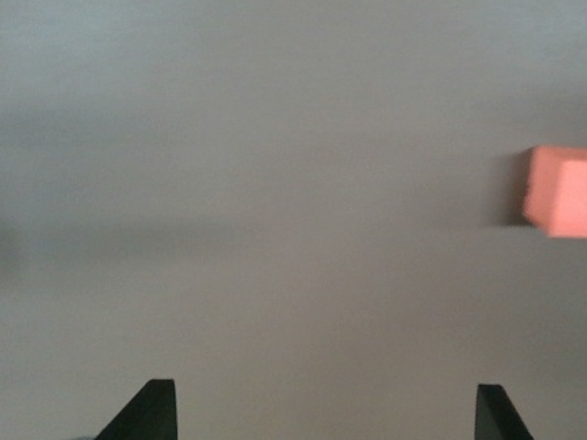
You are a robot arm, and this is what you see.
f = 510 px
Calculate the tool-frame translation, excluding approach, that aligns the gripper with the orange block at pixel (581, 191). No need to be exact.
Go 18 centimeters right and 6 centimeters up.

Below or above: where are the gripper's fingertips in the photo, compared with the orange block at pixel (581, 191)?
The gripper's fingertips appear below the orange block at pixel (581, 191) in the photo.

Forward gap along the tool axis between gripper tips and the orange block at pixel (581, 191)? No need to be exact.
23 centimeters.

